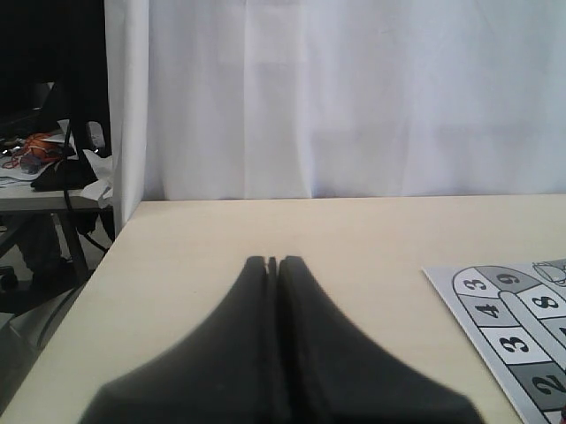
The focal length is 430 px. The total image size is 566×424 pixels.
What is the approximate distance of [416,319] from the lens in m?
0.425

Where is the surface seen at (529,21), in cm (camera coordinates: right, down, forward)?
(33.7, -23.2, 59.7)

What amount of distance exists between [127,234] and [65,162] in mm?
342

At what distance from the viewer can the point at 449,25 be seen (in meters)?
0.600

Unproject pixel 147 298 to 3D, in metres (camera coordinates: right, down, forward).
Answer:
(-0.147, 0.116, 0.481)

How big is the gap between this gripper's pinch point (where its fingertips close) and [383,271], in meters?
0.409

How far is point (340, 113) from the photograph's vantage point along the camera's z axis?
2.144ft

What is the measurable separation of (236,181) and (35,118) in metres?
0.559

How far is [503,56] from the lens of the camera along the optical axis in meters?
0.616

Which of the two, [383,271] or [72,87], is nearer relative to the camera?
[383,271]

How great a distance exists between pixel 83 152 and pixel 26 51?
0.191 meters

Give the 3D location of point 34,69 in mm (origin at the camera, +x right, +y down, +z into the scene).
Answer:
(-434, -216, 772)

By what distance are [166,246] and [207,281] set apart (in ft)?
0.344

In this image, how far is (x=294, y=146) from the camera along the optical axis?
666 millimetres

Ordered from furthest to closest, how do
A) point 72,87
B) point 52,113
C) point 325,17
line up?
point 52,113 > point 72,87 > point 325,17

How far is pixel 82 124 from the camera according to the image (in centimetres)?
76.4

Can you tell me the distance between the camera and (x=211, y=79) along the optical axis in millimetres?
630

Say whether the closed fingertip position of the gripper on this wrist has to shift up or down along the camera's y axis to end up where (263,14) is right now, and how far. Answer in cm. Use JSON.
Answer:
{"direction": "up", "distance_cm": 27.2}

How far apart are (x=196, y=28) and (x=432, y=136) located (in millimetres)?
381

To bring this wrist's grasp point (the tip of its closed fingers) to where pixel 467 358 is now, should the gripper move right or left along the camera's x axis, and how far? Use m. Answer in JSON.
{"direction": "right", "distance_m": 0.156}

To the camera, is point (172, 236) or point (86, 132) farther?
point (86, 132)

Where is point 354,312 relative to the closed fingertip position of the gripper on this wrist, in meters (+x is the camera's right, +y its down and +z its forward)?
(0.072, 0.089, 0.320)

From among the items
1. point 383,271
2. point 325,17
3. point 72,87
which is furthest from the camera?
point 72,87

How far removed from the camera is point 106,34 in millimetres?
605

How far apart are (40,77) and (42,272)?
566 mm

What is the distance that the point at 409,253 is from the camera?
541 millimetres

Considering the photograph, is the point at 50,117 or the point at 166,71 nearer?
the point at 166,71
